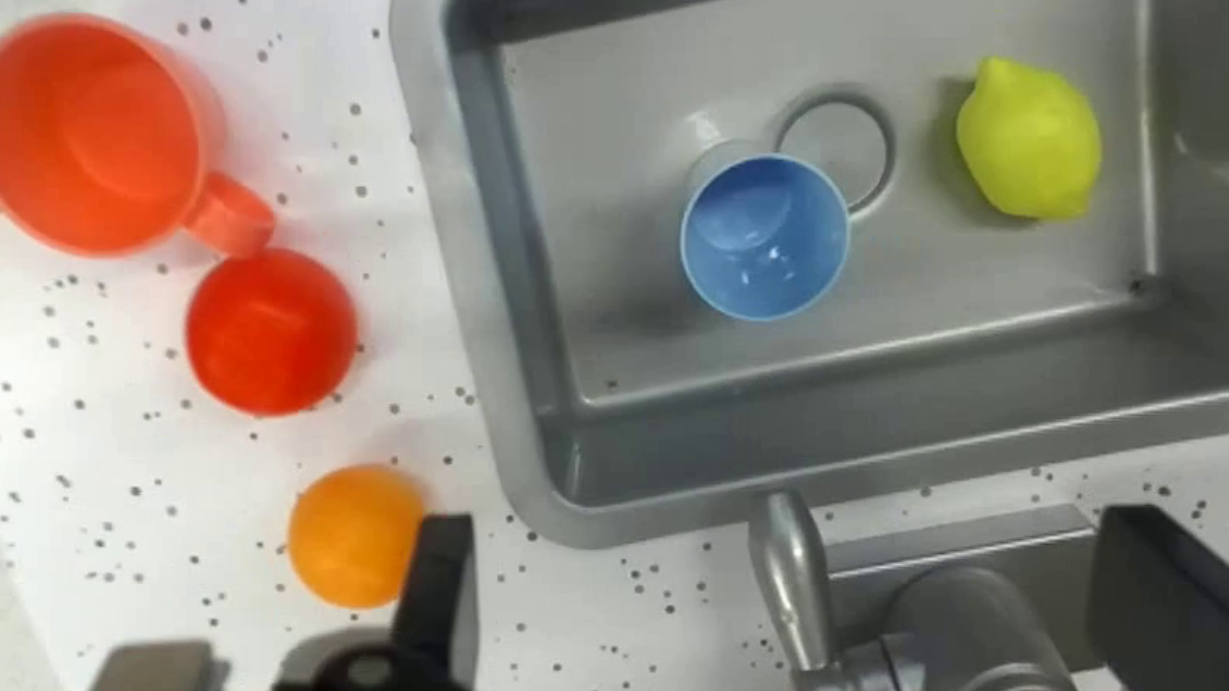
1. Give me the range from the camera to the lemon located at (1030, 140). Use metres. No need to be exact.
Around 0.35 metres.
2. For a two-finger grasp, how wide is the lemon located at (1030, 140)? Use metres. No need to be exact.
Around 0.04 metres.
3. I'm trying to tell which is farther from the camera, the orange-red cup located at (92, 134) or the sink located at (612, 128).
The sink.
